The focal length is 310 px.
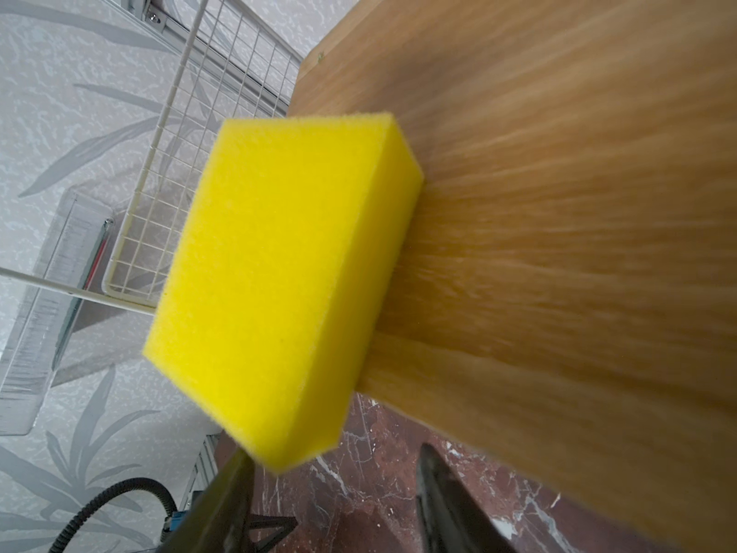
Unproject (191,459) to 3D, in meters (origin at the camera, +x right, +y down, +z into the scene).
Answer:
(-0.439, 0.423, 0.716)

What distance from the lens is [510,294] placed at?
7.5cm

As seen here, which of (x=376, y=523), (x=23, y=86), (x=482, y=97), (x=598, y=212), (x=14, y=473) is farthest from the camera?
(x=14, y=473)

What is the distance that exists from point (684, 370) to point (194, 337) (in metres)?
0.110

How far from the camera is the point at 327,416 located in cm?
8.7

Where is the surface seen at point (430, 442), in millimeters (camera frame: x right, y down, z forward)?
(64, 167, 344)

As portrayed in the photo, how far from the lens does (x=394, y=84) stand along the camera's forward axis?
0.437 feet

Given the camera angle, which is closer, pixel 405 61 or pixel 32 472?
pixel 405 61

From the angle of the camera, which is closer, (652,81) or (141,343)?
(652,81)

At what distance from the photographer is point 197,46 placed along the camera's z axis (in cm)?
52.1

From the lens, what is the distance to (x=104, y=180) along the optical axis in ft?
1.637

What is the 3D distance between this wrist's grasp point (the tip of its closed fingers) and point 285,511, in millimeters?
486

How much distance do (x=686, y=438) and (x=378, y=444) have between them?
0.377 m

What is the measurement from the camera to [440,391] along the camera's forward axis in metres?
0.079

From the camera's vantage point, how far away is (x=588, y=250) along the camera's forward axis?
2.66 inches

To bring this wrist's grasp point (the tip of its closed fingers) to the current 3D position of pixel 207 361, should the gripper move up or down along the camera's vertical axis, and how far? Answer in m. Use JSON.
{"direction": "up", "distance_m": 0.027}

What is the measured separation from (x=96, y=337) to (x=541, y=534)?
2.367ft

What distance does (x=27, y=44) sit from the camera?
0.406 metres

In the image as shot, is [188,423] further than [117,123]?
Yes

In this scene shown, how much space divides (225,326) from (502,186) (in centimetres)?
8.4

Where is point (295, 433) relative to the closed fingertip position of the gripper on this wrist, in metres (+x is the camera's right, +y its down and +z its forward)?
(-0.005, -0.015, -0.018)

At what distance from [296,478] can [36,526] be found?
0.587m

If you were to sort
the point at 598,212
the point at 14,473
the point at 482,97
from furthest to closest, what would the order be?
the point at 14,473 > the point at 482,97 > the point at 598,212

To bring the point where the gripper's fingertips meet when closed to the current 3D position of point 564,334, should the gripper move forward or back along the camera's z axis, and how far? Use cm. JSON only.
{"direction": "back", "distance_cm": 2.7}

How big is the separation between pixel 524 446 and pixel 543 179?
0.179 feet

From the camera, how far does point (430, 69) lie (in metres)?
0.118

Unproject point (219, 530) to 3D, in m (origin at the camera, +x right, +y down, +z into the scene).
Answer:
(-0.032, 0.051, 0.063)
